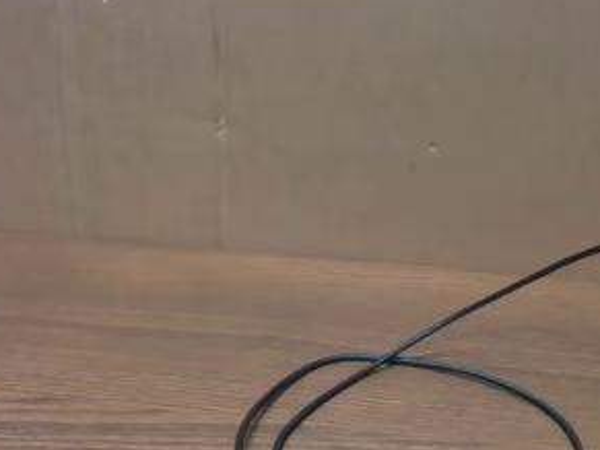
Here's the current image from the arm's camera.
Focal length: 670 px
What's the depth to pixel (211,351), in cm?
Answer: About 48.6 cm.
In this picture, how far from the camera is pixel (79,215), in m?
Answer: 0.675 m.
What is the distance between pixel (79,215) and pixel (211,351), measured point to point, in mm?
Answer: ~261 mm
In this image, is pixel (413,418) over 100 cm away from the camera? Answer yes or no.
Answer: No
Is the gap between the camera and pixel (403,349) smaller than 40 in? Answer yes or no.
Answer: Yes
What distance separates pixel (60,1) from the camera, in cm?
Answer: 61.1 cm, roughly.
